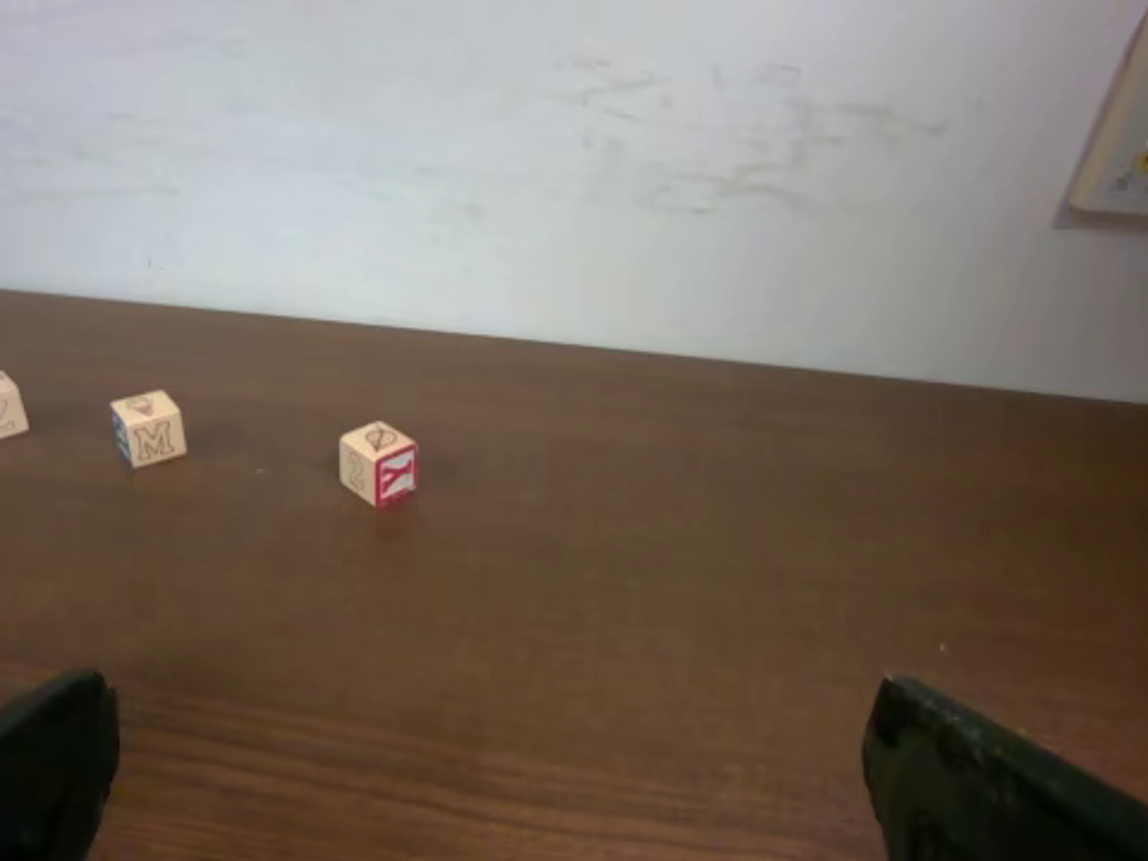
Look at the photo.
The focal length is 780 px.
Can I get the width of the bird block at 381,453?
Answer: 4.1 cm
